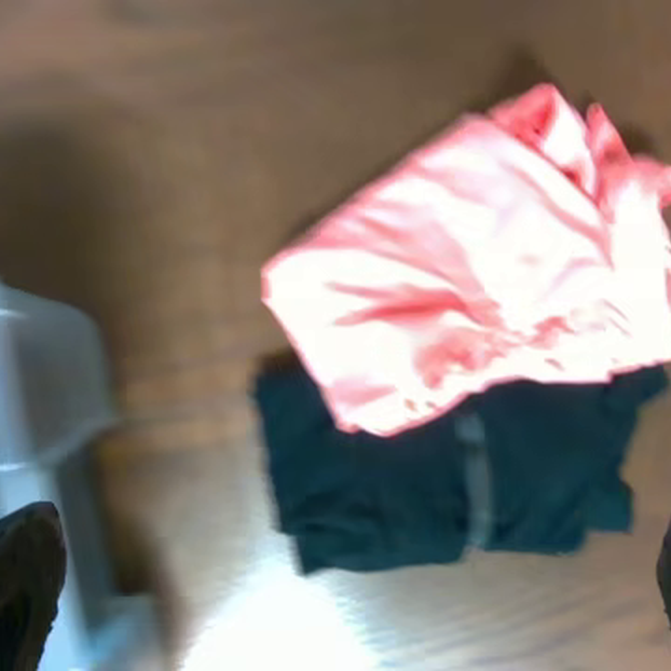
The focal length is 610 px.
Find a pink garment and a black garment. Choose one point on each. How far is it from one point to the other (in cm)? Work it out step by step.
Pink garment: pixel (487, 273), depth ≈ 29.9 cm
Black garment: pixel (384, 500), depth ≈ 31.4 cm
Offset across the image ≈ 12.7 cm
Depth offset = 31.4 - 29.9 = 1.5 cm
Straight-line distance = √(offset across the image² + depth offset²) = √(12.7² + 1.5²) = 12.8 cm
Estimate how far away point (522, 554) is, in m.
0.351
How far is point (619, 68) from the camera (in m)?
0.352
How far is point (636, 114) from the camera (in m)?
0.352
